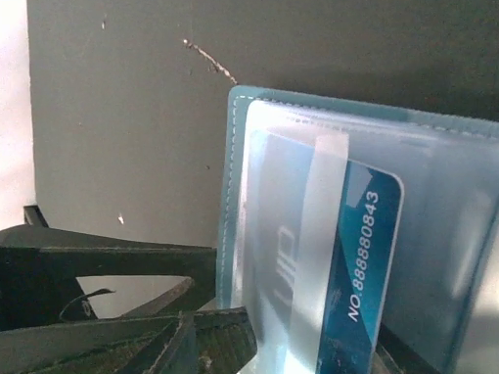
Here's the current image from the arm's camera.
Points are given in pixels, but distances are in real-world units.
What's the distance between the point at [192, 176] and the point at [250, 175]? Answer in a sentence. The real-world distance between the point at [192, 176] and the point at [250, 175] is approximately 63 millimetres.
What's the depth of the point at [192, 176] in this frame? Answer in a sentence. The point at [192, 176] has a depth from the camera of 167 millimetres.
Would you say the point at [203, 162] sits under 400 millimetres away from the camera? Yes
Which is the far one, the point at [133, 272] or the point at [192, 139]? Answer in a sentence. In this photo, of the point at [133, 272] and the point at [192, 139], the more distant one is the point at [192, 139].
